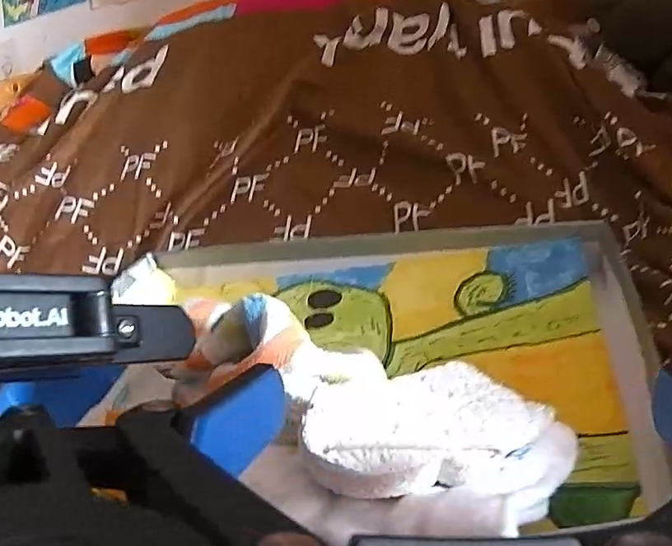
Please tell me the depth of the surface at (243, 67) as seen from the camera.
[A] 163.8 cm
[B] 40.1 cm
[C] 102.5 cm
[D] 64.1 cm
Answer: D
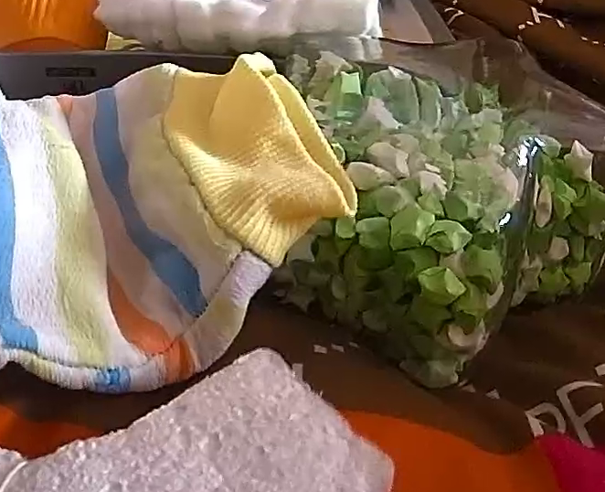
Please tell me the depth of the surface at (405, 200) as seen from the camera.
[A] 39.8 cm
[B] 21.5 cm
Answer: B
